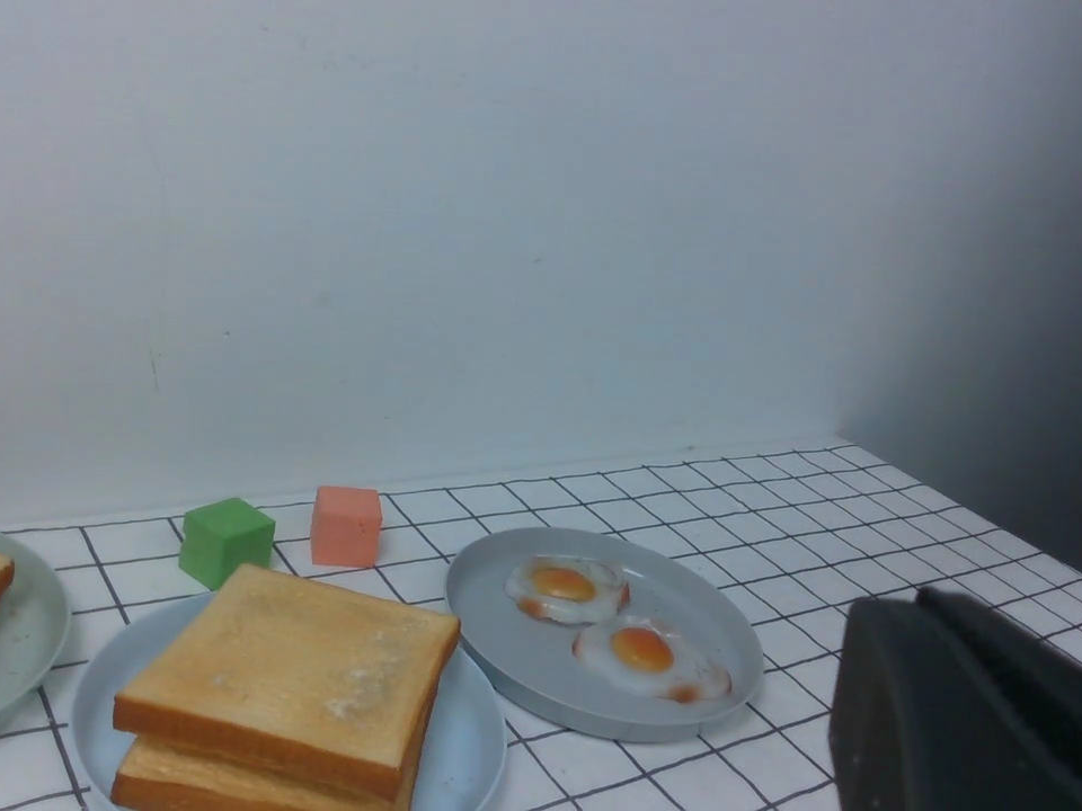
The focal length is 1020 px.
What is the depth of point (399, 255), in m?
0.645
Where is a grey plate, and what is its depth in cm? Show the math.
Position in the image: (517, 645)
Opposite edges: (448, 574), (753, 697)
Apparent size = √((753 − 448)² + (697 − 574)²) = 329 px
Actual size ≈ 18.6 cm
Distance = focal length × actual size ÷ apparent size = 1020 × 18.6 ÷ 329 = 57.7 cm
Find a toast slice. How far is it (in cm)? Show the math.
Position in the image: (292, 683)
Opposite edges: (171, 645), (424, 709)
Apparent size = √((424 − 171)² + (709 − 645)²) = 261 px
Actual size ≈ 11.2 cm
Distance = focal length × actual size ÷ apparent size = 1020 × 11.2 ÷ 261 = 43.8 cm
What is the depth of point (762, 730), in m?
0.552
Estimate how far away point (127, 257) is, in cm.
55.4
